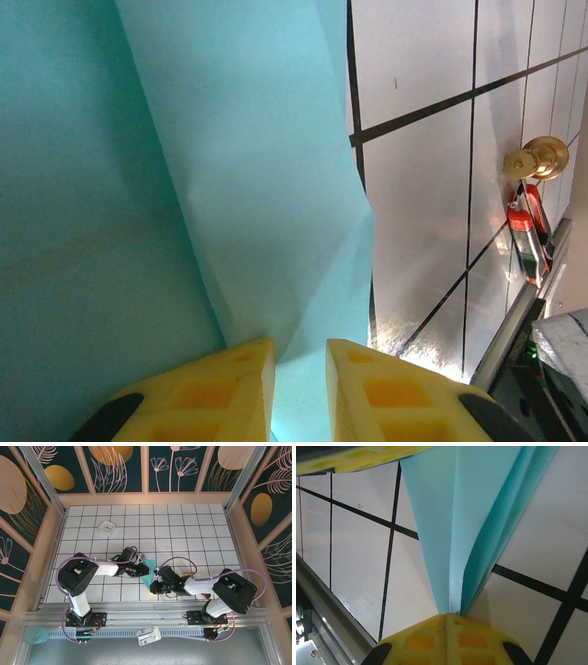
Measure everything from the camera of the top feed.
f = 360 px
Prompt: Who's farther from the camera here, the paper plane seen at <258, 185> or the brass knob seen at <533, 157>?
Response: brass knob

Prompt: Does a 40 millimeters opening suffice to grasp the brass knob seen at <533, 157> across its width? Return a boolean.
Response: True

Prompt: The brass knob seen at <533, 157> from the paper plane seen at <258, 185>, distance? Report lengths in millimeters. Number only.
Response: 210

